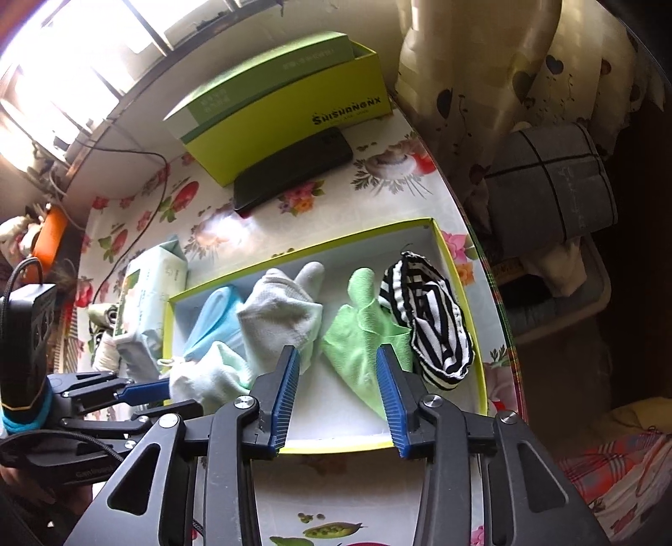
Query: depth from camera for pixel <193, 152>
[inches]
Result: 10.8 in
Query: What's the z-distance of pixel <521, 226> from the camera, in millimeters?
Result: 362 mm
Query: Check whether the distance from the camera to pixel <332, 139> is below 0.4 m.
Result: yes
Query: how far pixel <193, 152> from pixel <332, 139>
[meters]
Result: 0.187 m
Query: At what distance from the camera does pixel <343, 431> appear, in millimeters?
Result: 175 mm
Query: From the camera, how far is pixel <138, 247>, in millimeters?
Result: 387 mm
